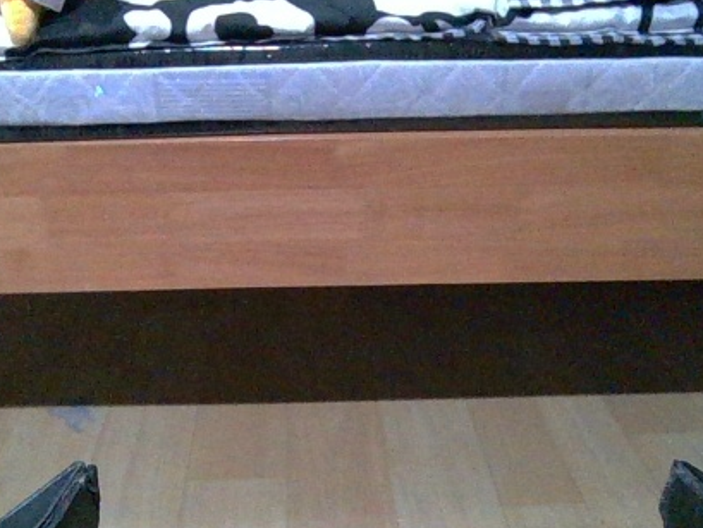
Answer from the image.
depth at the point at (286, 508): 84 cm
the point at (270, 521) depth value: 82 cm
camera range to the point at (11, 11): 69 cm
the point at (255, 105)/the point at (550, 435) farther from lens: the point at (550, 435)
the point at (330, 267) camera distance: 78 cm
